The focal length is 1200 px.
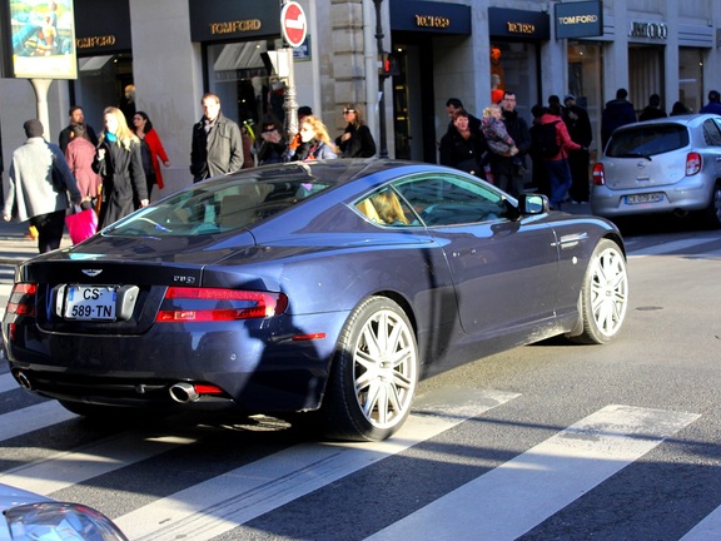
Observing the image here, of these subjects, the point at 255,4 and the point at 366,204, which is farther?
the point at 255,4

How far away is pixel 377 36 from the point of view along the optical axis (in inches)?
777

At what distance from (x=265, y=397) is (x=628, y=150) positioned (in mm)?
11810

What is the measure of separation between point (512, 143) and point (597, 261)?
7722mm

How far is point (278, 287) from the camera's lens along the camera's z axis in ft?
18.7

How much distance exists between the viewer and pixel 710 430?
6.08 m

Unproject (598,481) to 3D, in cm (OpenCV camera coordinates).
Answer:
(106, 94, 531)

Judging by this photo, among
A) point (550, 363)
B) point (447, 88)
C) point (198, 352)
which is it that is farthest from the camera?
point (447, 88)

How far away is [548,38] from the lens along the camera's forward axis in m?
25.8

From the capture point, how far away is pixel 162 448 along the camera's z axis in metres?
6.27

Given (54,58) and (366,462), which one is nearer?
(366,462)

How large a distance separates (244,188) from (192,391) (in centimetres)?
158

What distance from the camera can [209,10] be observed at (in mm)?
21083

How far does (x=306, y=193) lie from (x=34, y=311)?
157cm

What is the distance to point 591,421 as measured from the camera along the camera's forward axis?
6.35 metres

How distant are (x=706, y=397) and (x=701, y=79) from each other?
29.6m

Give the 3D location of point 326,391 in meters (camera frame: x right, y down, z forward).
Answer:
(-0.17, 0.59, 5.89)

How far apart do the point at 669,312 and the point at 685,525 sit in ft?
16.9

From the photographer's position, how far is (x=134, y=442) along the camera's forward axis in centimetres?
644

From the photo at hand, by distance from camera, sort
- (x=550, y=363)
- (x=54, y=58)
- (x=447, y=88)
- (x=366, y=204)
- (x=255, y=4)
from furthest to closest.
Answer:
(x=447, y=88), (x=255, y=4), (x=54, y=58), (x=550, y=363), (x=366, y=204)

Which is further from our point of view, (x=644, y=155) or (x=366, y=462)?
(x=644, y=155)

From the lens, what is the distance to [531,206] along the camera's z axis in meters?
7.61

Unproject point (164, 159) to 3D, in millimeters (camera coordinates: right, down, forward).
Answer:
(-2988, -1690, 18222)
